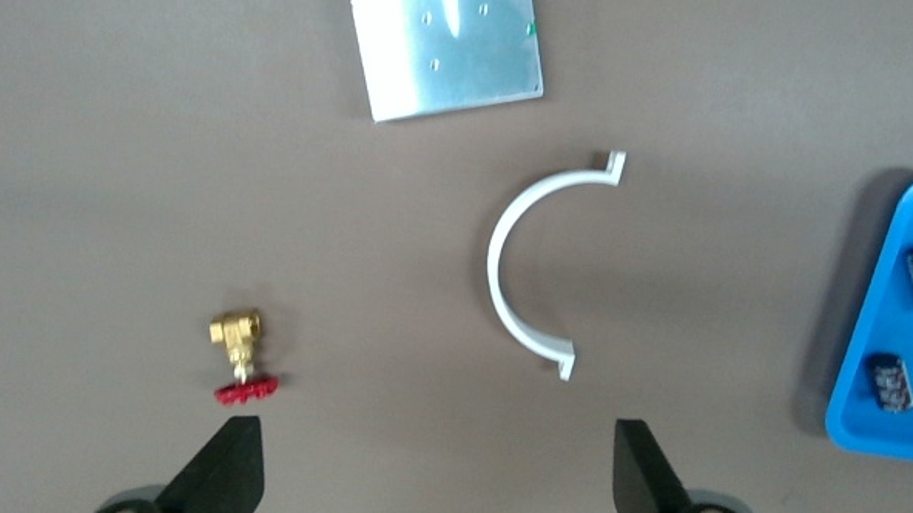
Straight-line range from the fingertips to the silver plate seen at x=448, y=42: 33.8 cm.
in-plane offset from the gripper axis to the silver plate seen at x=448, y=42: Left by 1.0 cm / up by 17.2 cm.
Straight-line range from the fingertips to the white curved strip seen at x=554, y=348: 36.4 cm.
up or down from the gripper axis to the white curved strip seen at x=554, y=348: Down.
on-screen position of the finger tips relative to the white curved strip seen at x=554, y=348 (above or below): Below.
